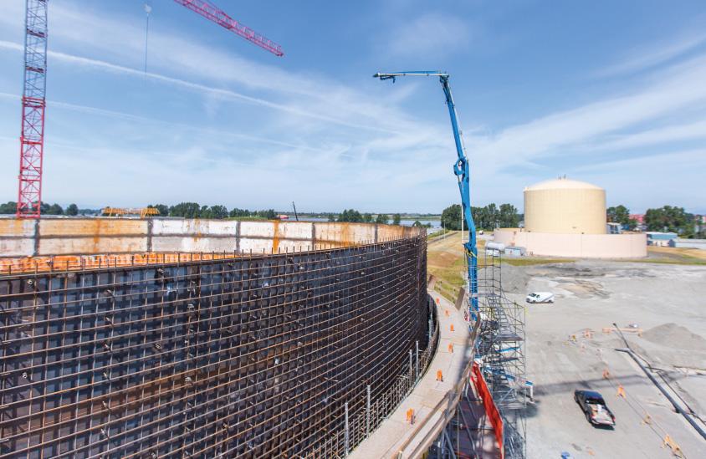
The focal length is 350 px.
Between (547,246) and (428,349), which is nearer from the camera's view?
(428,349)

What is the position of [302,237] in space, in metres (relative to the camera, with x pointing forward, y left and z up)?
(33.03, 4.84, -0.80)

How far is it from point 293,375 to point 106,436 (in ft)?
16.5

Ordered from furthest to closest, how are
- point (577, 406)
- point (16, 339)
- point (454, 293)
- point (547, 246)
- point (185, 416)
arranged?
point (547, 246)
point (454, 293)
point (577, 406)
point (185, 416)
point (16, 339)

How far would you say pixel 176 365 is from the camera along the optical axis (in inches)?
338

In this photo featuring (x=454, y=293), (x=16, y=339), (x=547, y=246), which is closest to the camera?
(x=16, y=339)

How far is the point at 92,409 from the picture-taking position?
738 centimetres

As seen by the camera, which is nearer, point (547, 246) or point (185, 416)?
point (185, 416)

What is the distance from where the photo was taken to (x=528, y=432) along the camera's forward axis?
17.7 metres

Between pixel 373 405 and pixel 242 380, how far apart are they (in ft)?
21.8

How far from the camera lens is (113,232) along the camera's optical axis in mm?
27266

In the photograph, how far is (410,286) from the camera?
21.0 metres

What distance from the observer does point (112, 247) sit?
2720cm

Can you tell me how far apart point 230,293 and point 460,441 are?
14119 millimetres

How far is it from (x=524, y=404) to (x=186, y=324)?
18.0 meters

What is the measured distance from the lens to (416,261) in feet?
73.7

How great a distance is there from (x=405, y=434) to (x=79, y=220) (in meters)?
26.9

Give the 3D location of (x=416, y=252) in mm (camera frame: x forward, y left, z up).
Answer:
(22312, -4080, -1459)

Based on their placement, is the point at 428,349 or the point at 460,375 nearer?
the point at 460,375

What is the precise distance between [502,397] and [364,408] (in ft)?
28.2

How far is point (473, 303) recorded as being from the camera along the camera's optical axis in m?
25.3

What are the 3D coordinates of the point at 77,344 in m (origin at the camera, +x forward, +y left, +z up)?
(7.21, 5.76, -2.39)

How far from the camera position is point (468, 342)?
67.5ft
